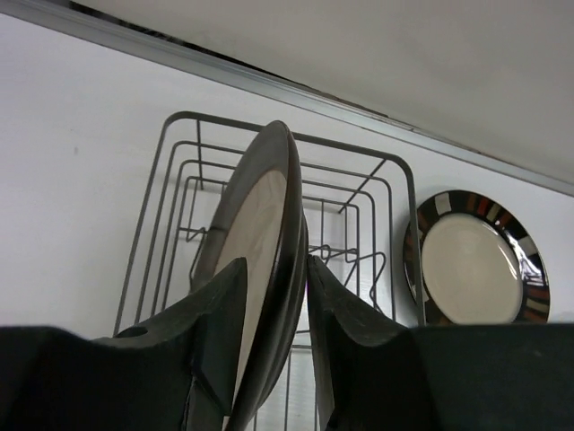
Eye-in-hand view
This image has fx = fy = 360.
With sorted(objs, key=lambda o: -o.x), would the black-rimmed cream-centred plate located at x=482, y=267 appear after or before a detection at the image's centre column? before
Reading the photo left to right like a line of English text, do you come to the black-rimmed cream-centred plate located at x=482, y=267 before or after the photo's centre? after
